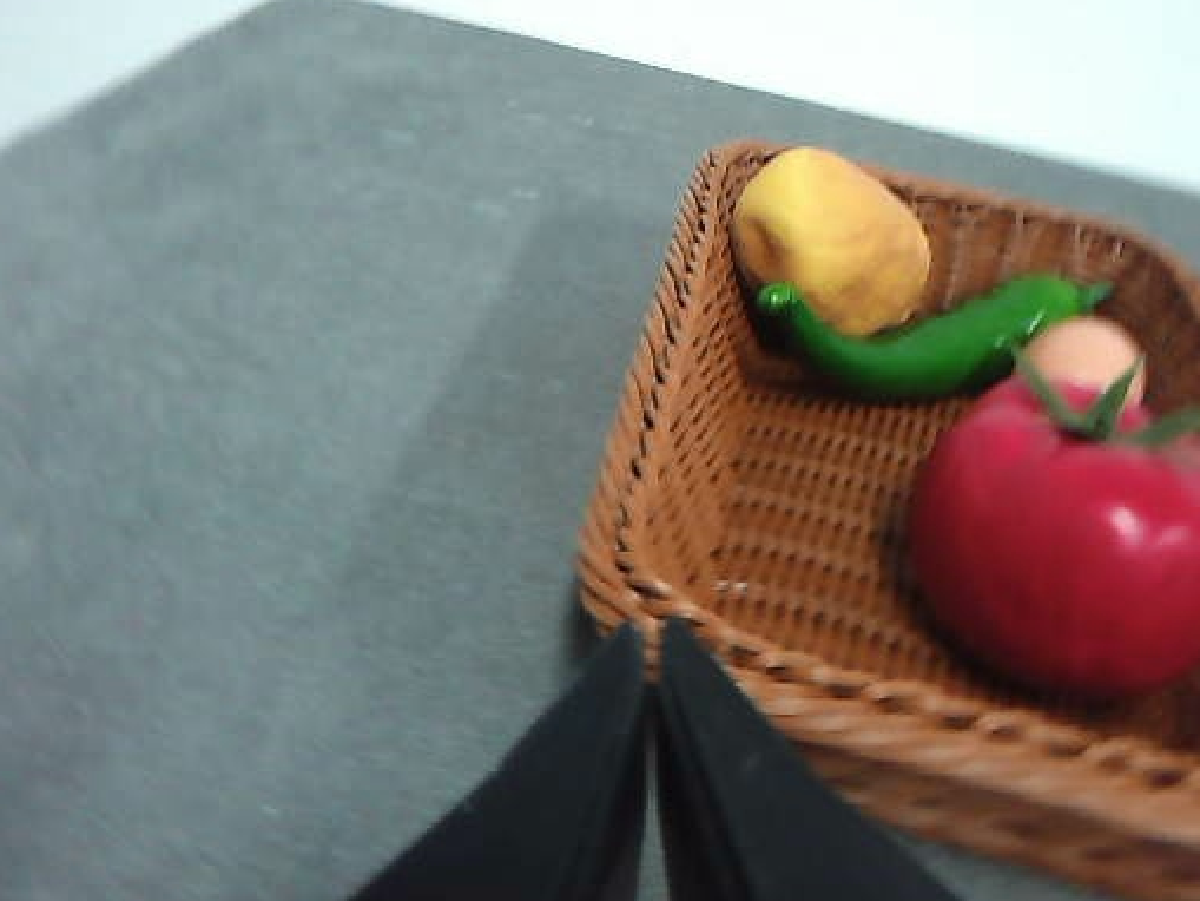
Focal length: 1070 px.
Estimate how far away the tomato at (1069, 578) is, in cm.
26.2
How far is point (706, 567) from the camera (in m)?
0.293
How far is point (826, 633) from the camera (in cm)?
28.9
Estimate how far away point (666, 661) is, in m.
0.109
